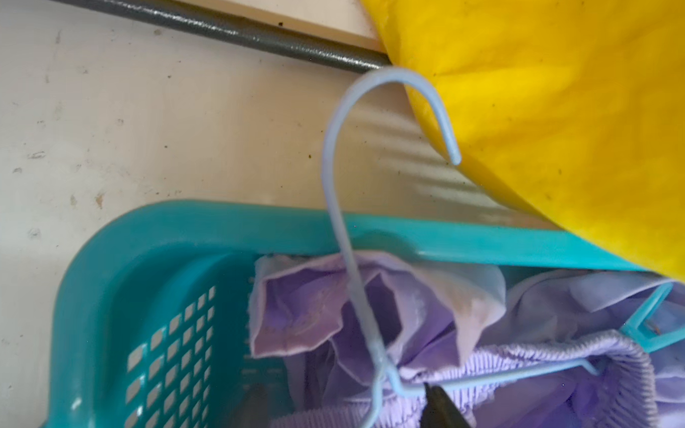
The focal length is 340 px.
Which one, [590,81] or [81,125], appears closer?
[590,81]

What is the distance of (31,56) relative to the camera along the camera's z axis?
0.552 ft

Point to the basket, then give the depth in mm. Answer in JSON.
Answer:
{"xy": [181, 235], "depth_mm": 100}

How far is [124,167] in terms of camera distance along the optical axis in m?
0.18

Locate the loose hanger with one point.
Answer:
(357, 285)

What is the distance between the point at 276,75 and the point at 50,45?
11.3 cm

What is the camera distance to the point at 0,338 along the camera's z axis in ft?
0.58

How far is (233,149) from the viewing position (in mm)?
194

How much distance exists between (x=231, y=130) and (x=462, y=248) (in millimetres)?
140

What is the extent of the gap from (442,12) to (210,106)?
0.13m

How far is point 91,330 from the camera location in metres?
0.10

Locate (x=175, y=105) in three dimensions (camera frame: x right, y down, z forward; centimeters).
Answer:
(-9.2, -5.6, 18.5)

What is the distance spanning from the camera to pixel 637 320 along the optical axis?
192 mm

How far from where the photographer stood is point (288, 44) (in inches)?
7.18

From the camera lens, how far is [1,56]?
0.542 feet

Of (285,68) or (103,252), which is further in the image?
(285,68)

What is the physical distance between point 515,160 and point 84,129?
8.38 inches

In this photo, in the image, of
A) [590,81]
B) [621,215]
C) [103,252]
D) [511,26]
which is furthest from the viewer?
[511,26]

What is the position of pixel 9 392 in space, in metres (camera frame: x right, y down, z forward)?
(-0.178, 0.089, 0.180)
